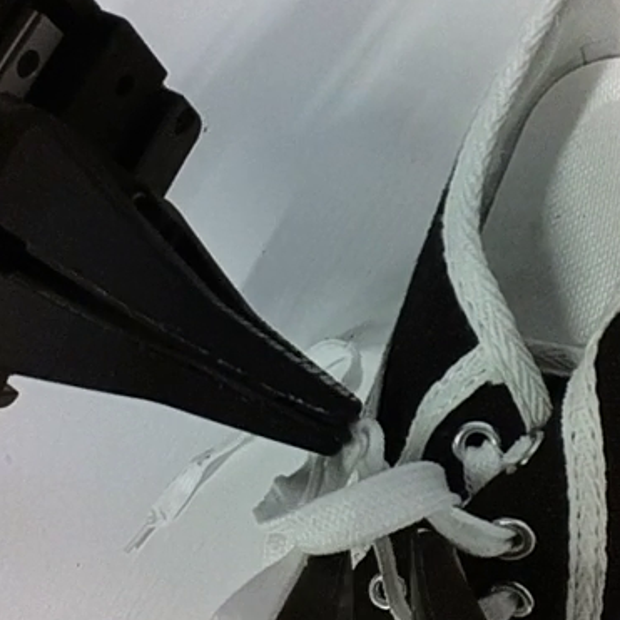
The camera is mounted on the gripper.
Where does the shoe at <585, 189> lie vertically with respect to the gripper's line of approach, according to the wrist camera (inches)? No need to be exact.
Up: 2 inches
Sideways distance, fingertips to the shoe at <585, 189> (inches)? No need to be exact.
Right: 2 inches
